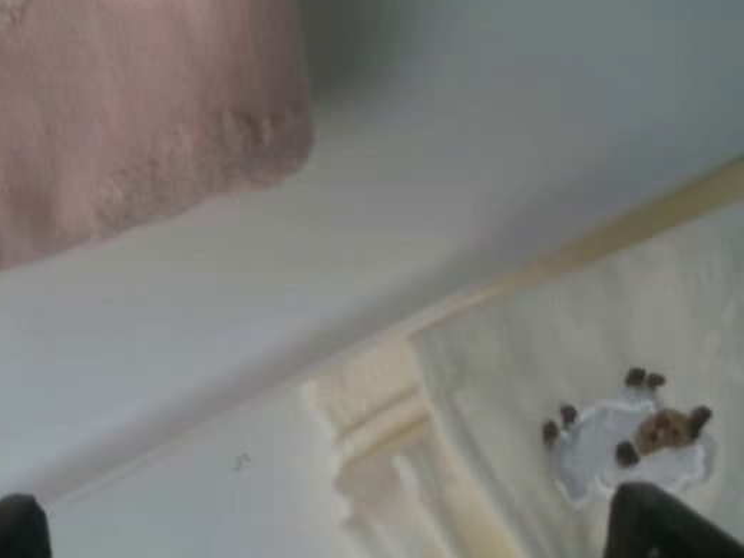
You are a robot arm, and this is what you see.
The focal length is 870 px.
the pink towel at pixel <25, 112> lateral offset from the gripper axis	4.3 centimeters to the left
forward gap from the jaw tips along the gripper's pointing direction to the pink towel at pixel <25, 112>	3.0 centimeters
